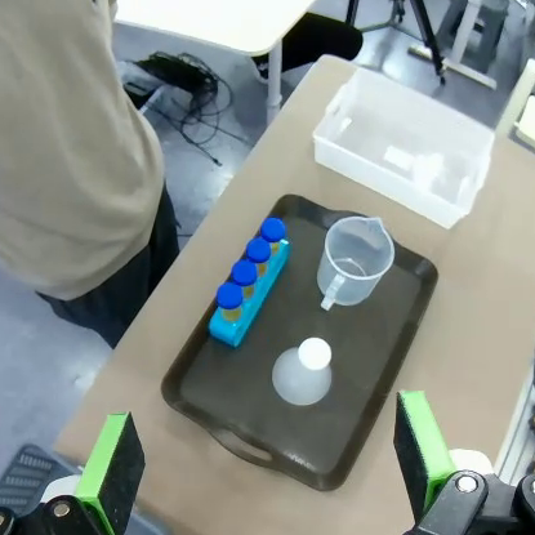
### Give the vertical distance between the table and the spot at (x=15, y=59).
15.0 inches

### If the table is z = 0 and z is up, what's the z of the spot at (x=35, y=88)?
13.2 inches

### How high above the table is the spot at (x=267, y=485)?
0.0 inches

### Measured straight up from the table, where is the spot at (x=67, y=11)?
15.2 inches

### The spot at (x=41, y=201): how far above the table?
7.2 inches

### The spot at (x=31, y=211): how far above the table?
6.8 inches

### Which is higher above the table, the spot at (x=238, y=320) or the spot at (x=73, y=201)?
the spot at (x=73, y=201)

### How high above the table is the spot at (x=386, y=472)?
0.0 inches

